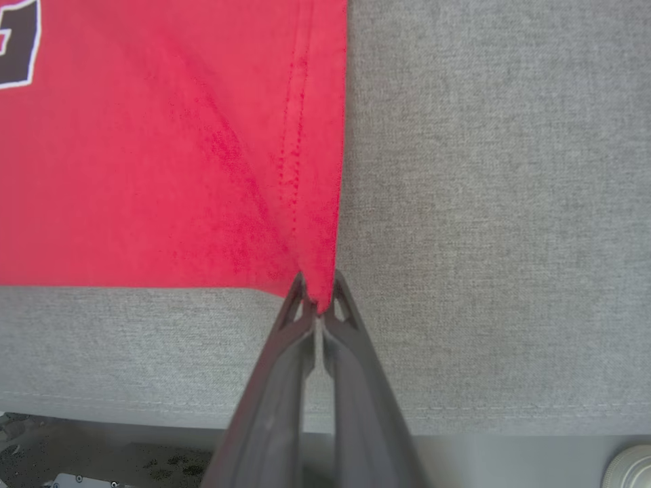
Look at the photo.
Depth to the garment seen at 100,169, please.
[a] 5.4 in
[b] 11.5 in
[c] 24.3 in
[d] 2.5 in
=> [a]
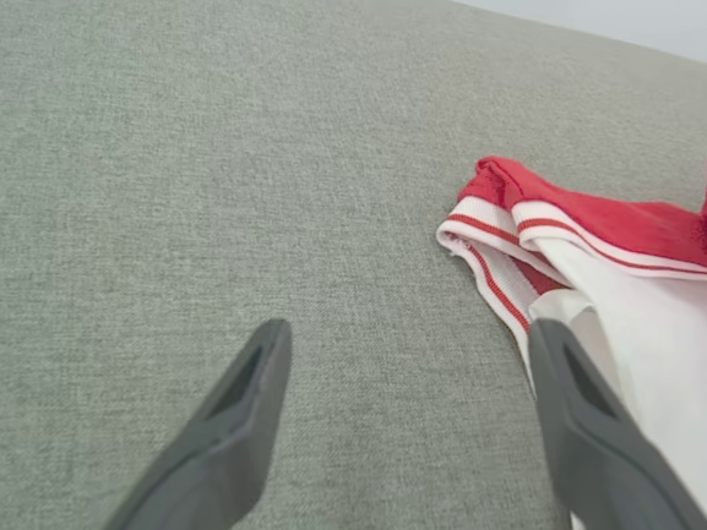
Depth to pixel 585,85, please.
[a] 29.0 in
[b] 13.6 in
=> [b]
